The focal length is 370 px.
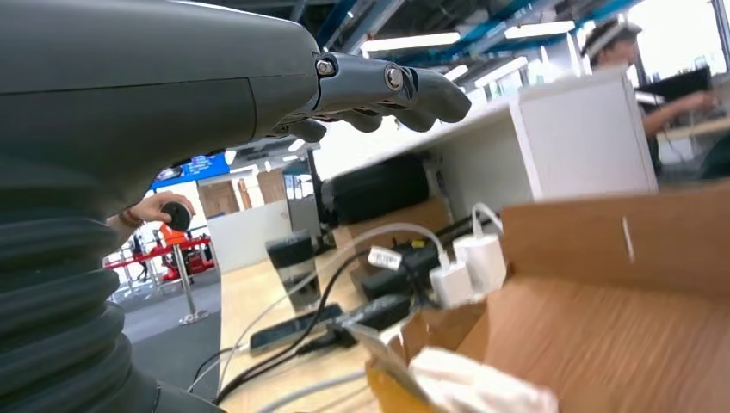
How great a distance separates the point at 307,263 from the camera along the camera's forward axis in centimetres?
70.6
